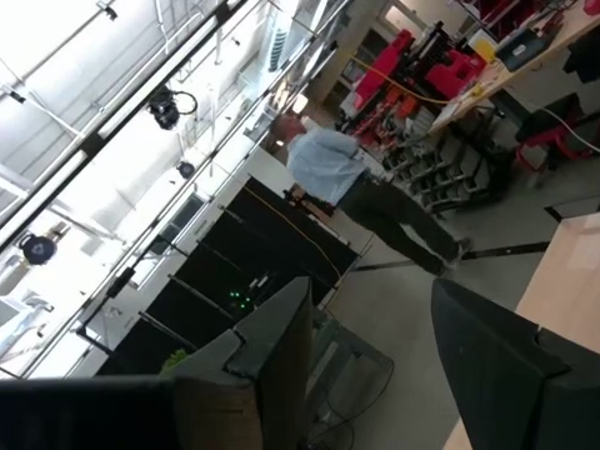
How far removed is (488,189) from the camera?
278.0 centimetres

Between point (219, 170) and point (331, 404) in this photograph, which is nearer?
point (331, 404)

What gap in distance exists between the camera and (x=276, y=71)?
4.724m

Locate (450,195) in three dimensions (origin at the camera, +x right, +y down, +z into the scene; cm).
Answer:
(119.8, -23.3, 311.2)

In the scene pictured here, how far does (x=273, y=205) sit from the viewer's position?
4.651 metres

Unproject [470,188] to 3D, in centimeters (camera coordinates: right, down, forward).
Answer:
(126.4, -27.3, 288.3)

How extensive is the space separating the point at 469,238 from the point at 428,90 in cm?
108.9

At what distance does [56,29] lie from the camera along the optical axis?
2663 millimetres

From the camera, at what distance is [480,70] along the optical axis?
2.418m

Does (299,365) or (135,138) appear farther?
(135,138)

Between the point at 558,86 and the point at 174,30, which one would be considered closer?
the point at 558,86

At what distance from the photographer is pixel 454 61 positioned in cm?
248.0

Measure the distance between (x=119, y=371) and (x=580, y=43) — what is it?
4.202 meters

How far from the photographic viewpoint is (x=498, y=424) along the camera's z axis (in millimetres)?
70

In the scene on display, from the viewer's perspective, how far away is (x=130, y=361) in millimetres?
3784

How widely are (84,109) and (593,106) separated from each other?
143.61 inches

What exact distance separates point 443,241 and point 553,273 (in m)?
2.216

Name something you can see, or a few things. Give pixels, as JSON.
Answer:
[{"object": "person", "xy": [336, 169]}]
